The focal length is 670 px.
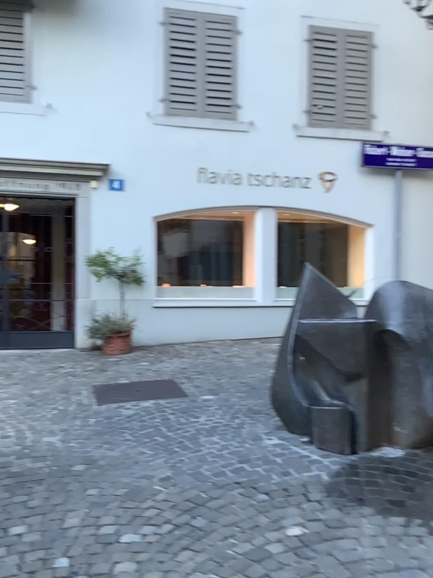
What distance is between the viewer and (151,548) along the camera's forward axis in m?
3.06

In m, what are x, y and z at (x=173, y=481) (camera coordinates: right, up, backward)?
(-0.24, -1.12, -3.87)

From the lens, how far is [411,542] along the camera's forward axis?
295cm

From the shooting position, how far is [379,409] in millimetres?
4210

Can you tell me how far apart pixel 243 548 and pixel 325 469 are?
1.04 metres

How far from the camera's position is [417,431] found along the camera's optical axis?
13.7 feet

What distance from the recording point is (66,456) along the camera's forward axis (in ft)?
14.6

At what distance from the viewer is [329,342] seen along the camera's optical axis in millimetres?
4235

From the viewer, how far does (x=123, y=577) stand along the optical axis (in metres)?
2.82

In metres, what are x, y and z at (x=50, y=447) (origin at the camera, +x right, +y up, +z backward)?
(-1.15, -1.10, -4.67)

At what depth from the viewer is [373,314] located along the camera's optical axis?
168 inches

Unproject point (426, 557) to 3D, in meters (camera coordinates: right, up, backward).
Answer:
(0.90, -1.14, -2.81)

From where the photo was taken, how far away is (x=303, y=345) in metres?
4.44
